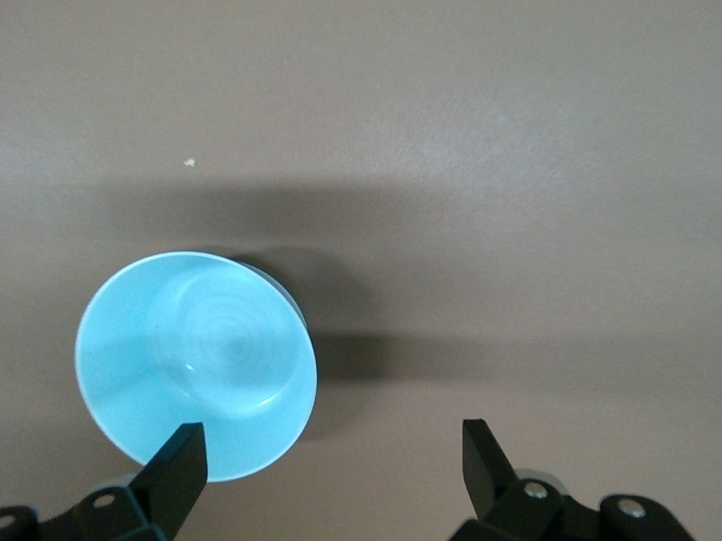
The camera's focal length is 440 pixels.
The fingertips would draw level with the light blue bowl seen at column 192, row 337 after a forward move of 0.100 meters.
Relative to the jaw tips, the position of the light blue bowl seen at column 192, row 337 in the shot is higher.
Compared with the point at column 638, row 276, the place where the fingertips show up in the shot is lower.
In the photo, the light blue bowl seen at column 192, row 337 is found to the left of the gripper.
